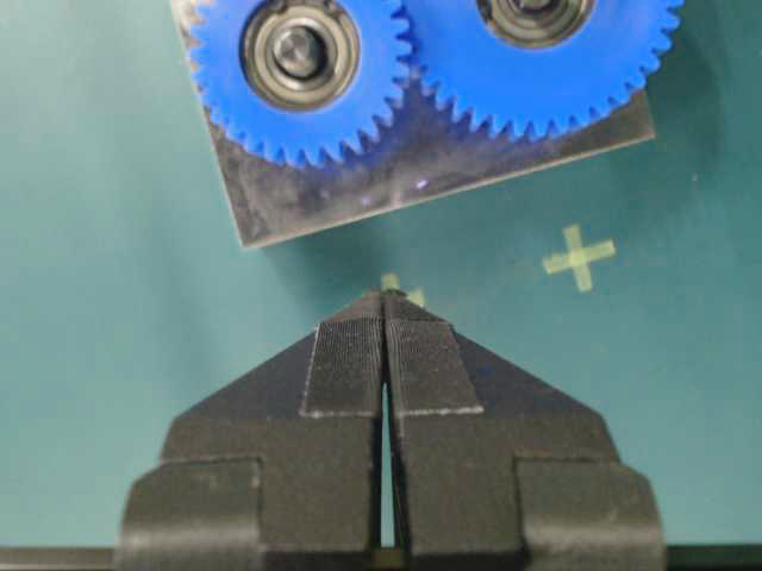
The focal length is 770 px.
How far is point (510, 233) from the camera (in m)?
0.28
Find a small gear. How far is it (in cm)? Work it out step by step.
Pixel: (298, 76)
Opposite edges: (197, 83), (399, 83)
Size in the image = 399 − 197 = 202 px
True size ≈ 5.7 cm
Distance = focal length × true size ÷ size in the image = 770 × 5.7 ÷ 202 = 21.7 cm
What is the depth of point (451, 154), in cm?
26.5
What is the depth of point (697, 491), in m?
0.29
